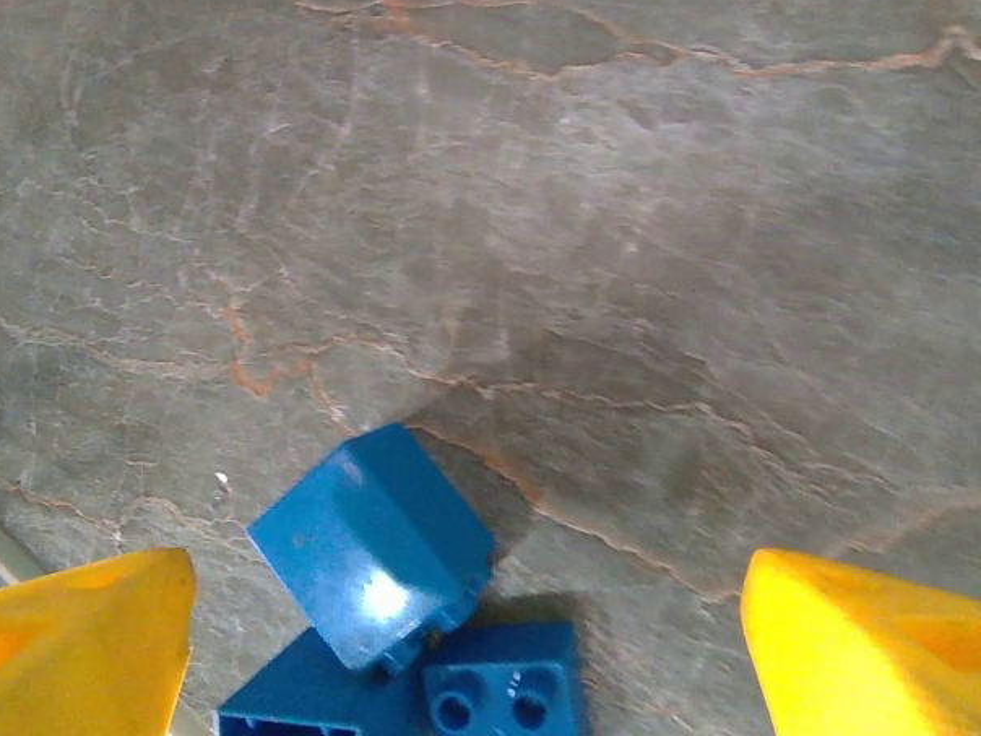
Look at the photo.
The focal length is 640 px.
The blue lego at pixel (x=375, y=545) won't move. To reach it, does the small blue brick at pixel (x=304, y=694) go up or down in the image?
up

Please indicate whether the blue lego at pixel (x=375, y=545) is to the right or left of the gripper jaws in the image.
left

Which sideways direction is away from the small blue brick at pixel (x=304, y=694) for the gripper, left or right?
right

